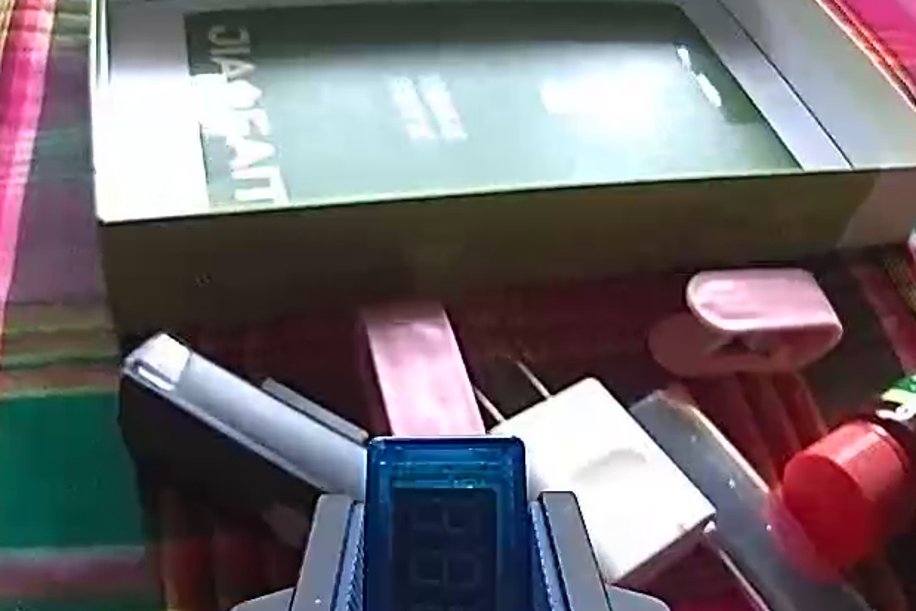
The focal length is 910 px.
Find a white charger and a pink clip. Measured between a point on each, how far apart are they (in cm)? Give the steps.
White charger: pixel (604, 477), depth ~ 17.2 cm
Pink clip: pixel (753, 320), depth ~ 20.3 cm
Gap across the image ~ 5.0 cm
Depth gap = 20.3 - 17.2 = 3.1 cm
Total distance = sqrt(gap across the image**2 + depth gap**2) = sqrt(5.0**2 + 3.1**2) = 5.9 cm
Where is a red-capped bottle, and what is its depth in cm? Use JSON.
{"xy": [897, 449], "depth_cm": 17.5}
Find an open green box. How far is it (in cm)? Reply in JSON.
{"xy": [511, 227], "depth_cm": 20.7}
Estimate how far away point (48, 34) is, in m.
0.27
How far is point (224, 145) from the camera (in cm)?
24.4
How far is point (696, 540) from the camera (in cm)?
17.5
